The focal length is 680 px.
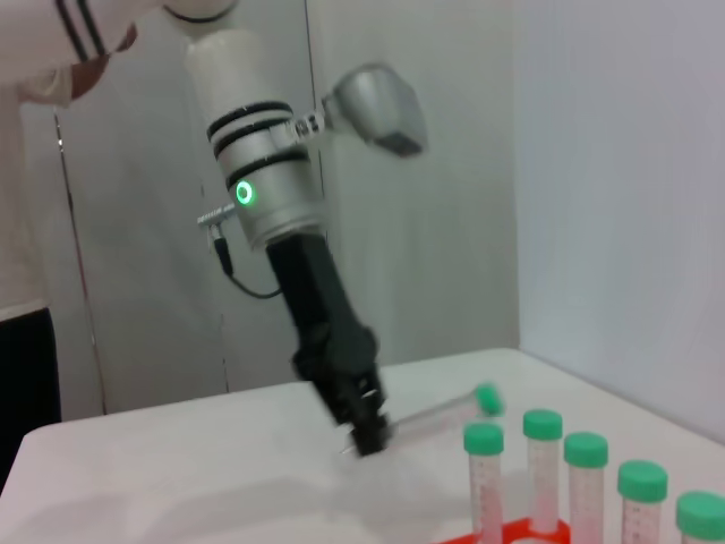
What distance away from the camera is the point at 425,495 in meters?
0.640

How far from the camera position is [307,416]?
33.12 inches

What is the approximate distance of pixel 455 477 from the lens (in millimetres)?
671

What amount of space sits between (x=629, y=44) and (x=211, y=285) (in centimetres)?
162.9

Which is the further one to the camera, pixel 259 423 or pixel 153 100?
pixel 153 100

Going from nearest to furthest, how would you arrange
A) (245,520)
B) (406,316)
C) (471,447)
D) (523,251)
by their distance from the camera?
(471,447), (245,520), (523,251), (406,316)

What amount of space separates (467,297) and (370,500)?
717 mm

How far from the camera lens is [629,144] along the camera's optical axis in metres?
0.786

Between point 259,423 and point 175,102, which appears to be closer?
point 259,423

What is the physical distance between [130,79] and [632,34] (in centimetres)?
166.2

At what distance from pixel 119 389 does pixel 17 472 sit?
1443mm

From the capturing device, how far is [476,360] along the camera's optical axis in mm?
1034

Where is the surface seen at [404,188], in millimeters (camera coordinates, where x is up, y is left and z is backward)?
(193, -79, -1551)

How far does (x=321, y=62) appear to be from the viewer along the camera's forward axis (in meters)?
2.088

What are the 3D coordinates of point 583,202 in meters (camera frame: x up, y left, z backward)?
(0.092, -0.273, -0.879)

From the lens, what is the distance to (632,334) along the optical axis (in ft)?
2.692

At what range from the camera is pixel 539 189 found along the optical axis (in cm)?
97.0

